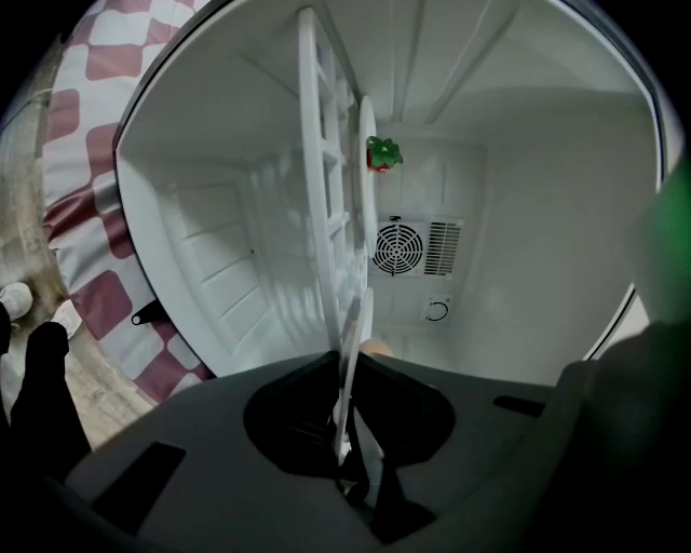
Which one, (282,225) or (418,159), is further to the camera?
(282,225)

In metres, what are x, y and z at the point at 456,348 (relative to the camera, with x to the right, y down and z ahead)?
(0.198, 0.132, 0.244)

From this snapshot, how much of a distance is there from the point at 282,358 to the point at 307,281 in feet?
0.510

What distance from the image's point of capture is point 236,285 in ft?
0.794

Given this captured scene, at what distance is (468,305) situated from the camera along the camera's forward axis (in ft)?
0.751

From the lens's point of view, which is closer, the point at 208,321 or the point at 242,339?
the point at 208,321

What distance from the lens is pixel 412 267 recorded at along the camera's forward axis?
0.248 metres

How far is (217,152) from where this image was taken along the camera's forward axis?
16.1 centimetres

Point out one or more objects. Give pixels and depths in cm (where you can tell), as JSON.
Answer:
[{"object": "white wire shelf", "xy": [325, 217]}, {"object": "round fan grille", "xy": [398, 247], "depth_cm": 23.4}]

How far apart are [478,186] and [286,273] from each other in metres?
0.357

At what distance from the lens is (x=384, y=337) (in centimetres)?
30.0

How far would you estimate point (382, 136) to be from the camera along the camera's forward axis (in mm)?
177

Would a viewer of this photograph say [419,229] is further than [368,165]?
Yes

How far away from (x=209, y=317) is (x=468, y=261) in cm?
40.1

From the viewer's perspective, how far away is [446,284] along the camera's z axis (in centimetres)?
25.2

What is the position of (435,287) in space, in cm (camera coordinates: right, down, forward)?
(15.6, 2.3, 26.0)

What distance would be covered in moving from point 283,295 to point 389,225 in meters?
0.260

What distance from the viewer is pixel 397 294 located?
28.4cm
